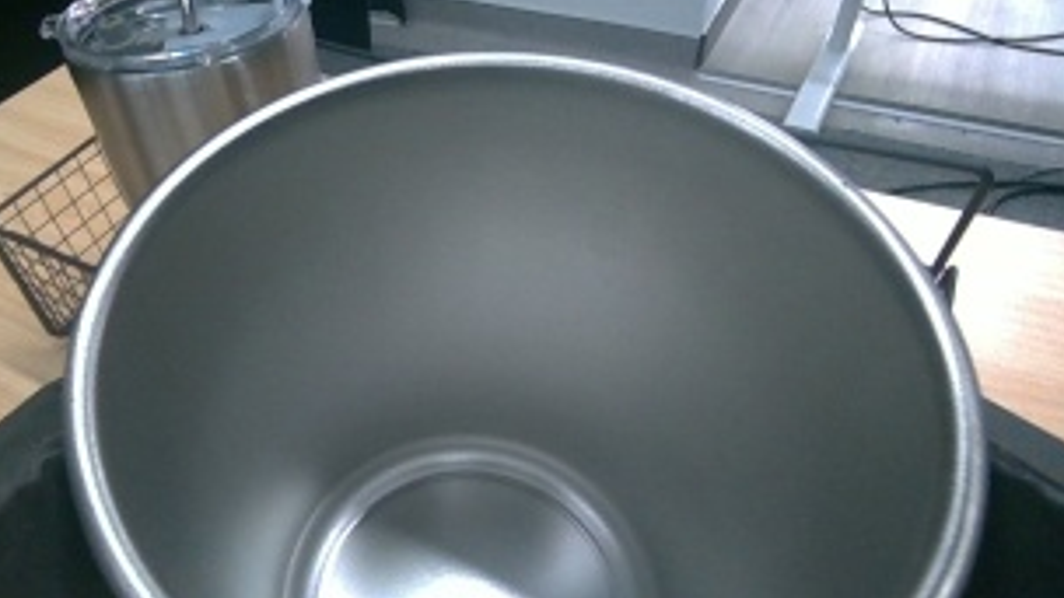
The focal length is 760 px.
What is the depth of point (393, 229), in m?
0.099
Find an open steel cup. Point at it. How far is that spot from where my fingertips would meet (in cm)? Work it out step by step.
Where the fingertips would meet: at (485, 393), depth ≈ 11.2 cm
Open steel cup: at (526, 438), depth ≈ 11.7 cm
Ahead = object depth - fingertip depth = 11.7 - 11.2 = 0.5 cm
Right of the fingertips ≈ 0.7 cm
Down from the fingertips ≈ 0.7 cm
Straight-line distance = sqrt(ahead^2 + right^2 + down^2) = sqrt(0.5^2 + 0.7^2 + 0.7^2) = 1.1 cm
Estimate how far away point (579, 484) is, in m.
0.114
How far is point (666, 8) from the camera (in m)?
1.682
